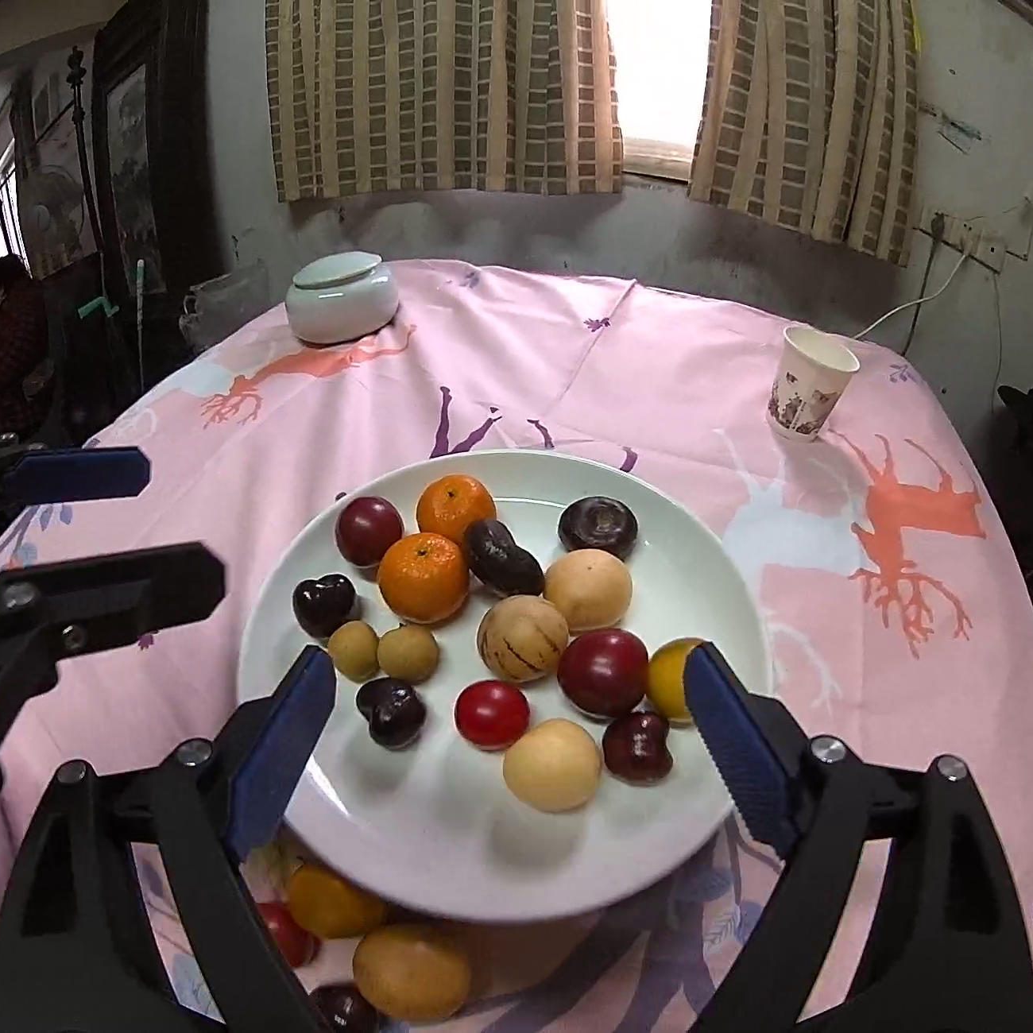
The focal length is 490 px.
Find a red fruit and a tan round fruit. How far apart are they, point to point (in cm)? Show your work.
Red fruit: pixel (489, 712), depth ≈ 19.0 cm
Tan round fruit: pixel (520, 640), depth ≈ 20.5 cm
Gap in the image plane ≈ 3.0 cm
Depth gap = 20.5 − 19.0 = 1.5 cm
Total distance = √(gap in the image plane² + depth gap²) = √(3.0² + 1.5²) = 3.4 cm
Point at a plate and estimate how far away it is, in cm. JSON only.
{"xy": [428, 826], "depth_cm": 17.7}
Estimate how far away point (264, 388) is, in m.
0.447
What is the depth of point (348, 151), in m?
0.902
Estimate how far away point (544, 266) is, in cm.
106.1
